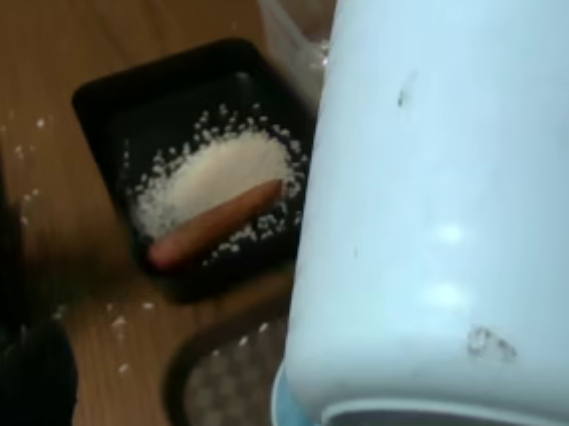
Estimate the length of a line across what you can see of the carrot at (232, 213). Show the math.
Physical size ≈ 12.4 cm
Opposite edges: (152, 260), (281, 186)
Apparent size = √((281 - 152)² + (260 - 186)²) = 149 px
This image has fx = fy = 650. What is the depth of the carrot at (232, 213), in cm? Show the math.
Depth = focal length · physical size / apparent size = 650 · 12.4 / 149 = 54.1 cm
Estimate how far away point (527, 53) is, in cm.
8.5
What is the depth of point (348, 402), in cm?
8.2
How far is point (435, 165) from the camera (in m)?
0.083
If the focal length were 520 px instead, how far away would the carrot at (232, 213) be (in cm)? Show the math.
Depth = focal length · physical size / apparent size = 520 · 12.4 / 149 = 43.3 cm
